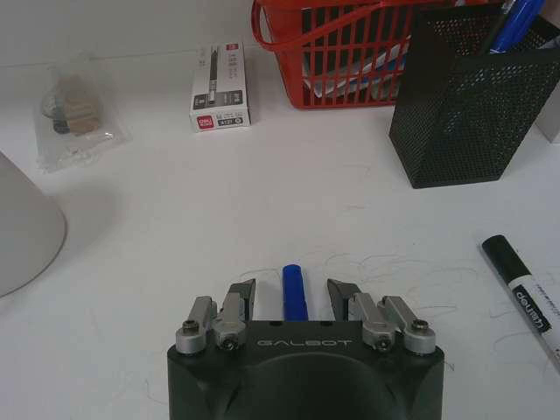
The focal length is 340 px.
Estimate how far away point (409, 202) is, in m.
0.272
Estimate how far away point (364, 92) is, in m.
0.347
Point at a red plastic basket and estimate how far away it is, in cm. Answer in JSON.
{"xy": [337, 53], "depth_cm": 30.0}
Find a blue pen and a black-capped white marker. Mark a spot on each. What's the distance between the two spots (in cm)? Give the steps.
Blue pen: at (293, 290), depth ≈ 21.3 cm
Black-capped white marker: at (523, 294), depth ≈ 20.7 cm
Difference across the image ≈ 14.0 cm
Depth difference = 21.3 - 20.7 = 0.6 cm
Straight-line distance = sqrt(difference across the image^2 + depth difference^2) = sqrt(14.0^2 + 0.6^2) = 14.0 cm
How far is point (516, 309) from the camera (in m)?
0.212
